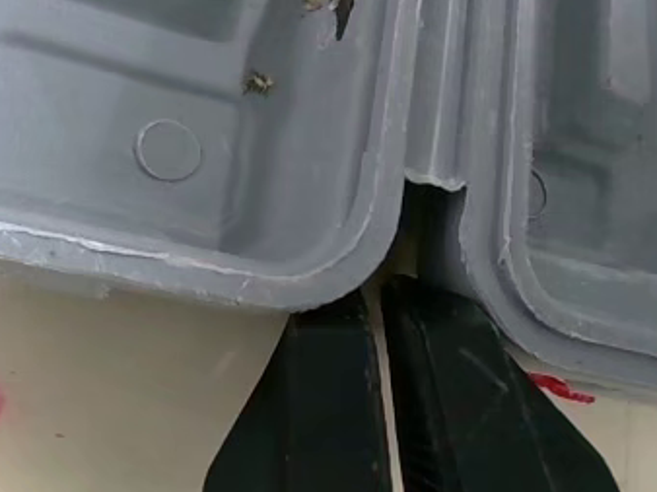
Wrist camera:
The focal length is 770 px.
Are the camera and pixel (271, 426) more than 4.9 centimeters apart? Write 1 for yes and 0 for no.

1

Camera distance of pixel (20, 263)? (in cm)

I'd say 7 centimeters.

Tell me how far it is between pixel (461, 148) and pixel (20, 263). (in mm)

The distance is about 47 millimeters.

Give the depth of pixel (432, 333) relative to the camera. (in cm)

Its depth is about 8 centimeters.

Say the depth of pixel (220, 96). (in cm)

Roughly 10 centimeters from the viewpoint.

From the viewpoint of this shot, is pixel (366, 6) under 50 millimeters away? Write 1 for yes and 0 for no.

0

